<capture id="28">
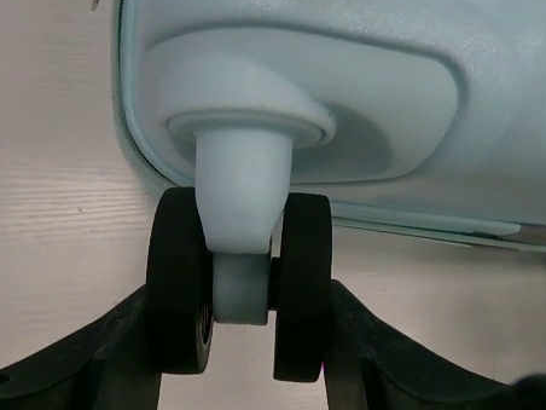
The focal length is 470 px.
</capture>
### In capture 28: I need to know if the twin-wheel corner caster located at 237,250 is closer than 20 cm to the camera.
yes

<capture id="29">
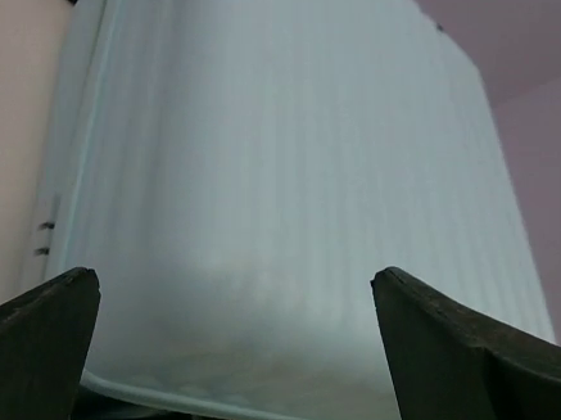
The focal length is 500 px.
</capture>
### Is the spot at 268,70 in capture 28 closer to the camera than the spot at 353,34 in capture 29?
yes

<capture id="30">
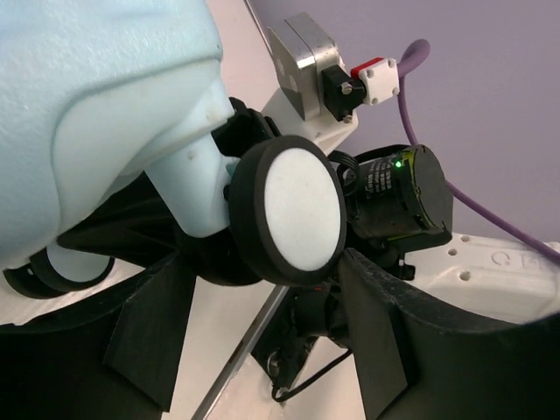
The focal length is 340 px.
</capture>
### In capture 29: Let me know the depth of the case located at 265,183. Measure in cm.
25.3 cm

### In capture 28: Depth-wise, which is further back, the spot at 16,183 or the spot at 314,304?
the spot at 16,183

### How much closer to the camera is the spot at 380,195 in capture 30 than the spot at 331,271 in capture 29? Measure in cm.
4.4 cm

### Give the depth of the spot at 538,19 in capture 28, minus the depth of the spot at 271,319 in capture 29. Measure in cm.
-12.0 cm

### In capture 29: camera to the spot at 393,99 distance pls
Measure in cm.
38.1 cm

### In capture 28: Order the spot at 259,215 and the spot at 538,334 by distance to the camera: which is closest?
the spot at 259,215

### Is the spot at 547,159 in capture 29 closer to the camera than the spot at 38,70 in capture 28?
no

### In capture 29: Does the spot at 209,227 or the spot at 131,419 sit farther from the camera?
the spot at 131,419

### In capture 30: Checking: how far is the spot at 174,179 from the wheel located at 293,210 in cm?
4.4 cm

